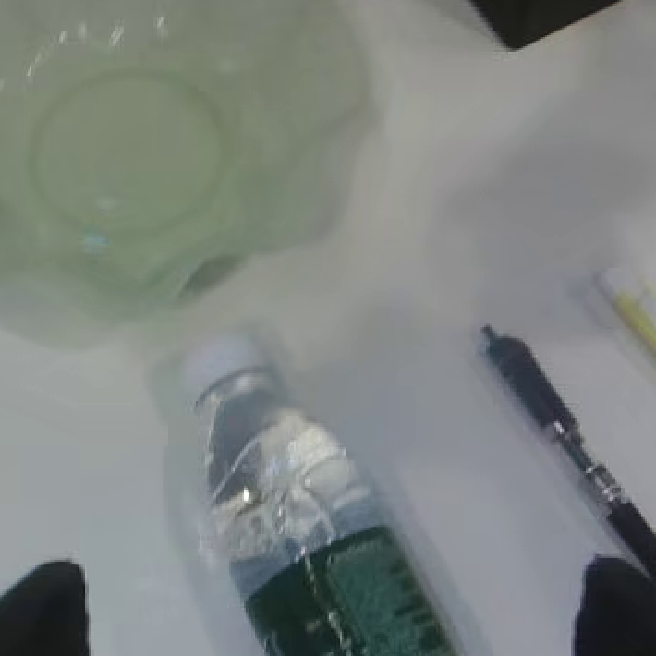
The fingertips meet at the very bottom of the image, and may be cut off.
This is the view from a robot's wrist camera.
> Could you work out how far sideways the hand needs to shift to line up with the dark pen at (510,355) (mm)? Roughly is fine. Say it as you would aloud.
Seventy-nine millimetres to the right.
